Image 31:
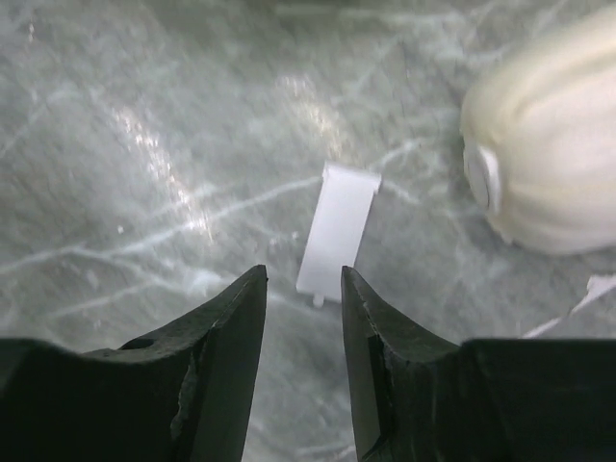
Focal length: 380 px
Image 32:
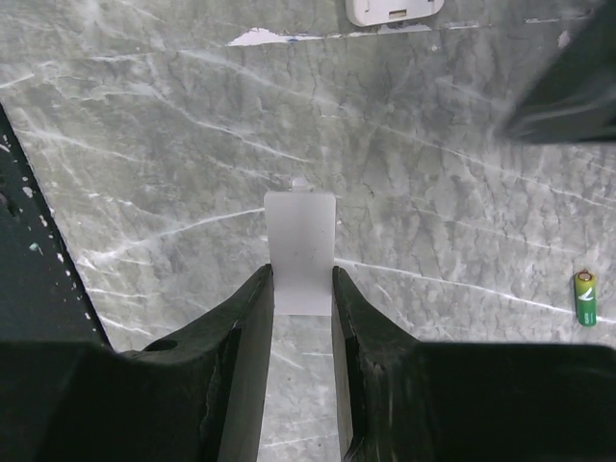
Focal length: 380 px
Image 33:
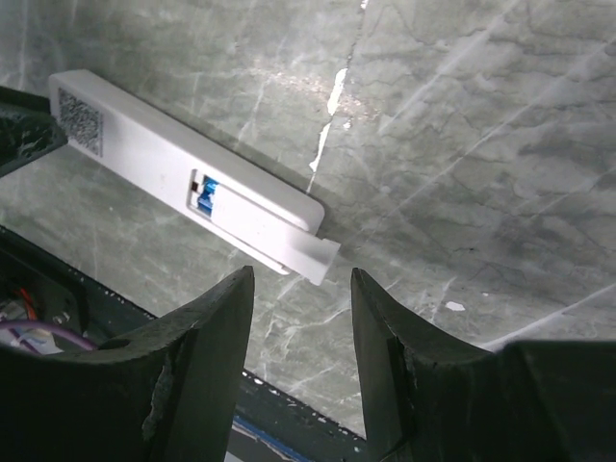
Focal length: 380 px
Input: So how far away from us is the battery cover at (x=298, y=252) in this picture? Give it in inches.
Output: 6.7in.
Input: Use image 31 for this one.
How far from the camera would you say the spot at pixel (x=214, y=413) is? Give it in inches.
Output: 3.1in.
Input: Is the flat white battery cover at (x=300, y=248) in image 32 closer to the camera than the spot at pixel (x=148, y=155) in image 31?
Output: Yes.
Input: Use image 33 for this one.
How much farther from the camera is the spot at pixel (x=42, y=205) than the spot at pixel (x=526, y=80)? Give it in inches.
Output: 5.9in.
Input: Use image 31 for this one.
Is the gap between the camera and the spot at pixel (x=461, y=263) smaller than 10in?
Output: Yes.
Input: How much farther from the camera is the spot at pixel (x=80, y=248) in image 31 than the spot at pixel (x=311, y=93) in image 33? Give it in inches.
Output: 1.2in.
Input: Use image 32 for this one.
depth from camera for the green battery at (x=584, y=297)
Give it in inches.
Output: 9.6in.
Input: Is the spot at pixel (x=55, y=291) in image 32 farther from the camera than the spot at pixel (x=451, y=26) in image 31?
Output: Yes.
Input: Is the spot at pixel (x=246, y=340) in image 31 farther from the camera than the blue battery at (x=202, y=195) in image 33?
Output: No.
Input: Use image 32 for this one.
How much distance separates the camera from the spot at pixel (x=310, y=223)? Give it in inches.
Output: 5.2in.
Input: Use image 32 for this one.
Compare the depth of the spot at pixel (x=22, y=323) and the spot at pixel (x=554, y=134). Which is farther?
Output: The spot at pixel (x=22, y=323).
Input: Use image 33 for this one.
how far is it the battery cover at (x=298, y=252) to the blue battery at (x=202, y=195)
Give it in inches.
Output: 2.2in.
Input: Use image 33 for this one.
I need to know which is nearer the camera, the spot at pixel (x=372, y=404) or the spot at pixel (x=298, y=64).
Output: The spot at pixel (x=372, y=404).
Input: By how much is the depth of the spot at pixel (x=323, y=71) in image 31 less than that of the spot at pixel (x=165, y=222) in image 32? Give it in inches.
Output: 1.1in.
